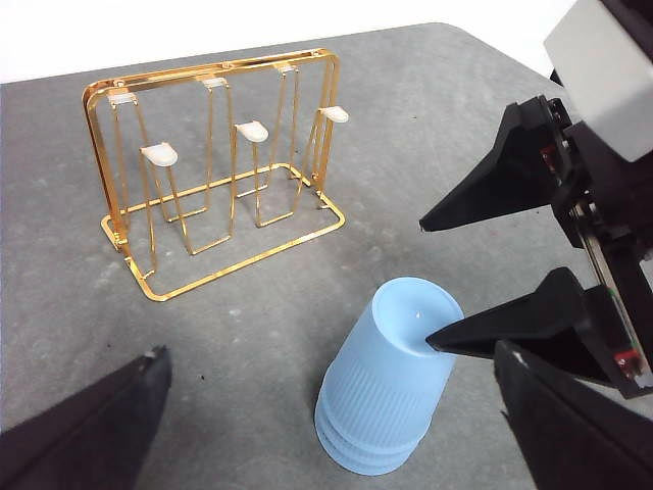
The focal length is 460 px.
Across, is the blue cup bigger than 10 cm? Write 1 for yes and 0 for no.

0

